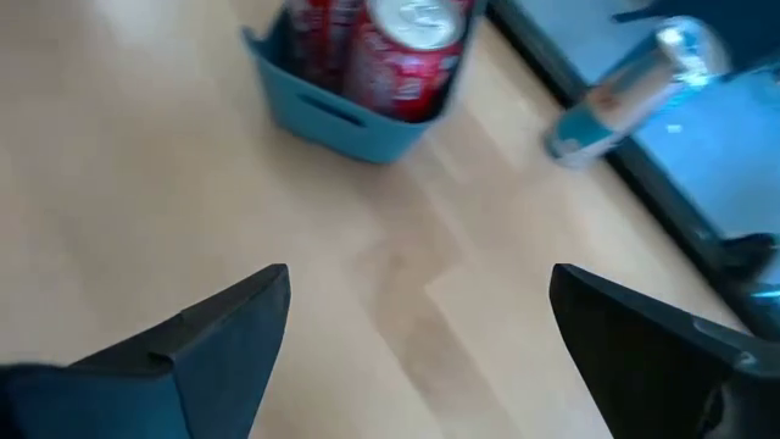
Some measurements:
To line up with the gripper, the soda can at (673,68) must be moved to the left in this image.
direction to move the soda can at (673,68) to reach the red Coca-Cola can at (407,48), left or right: left
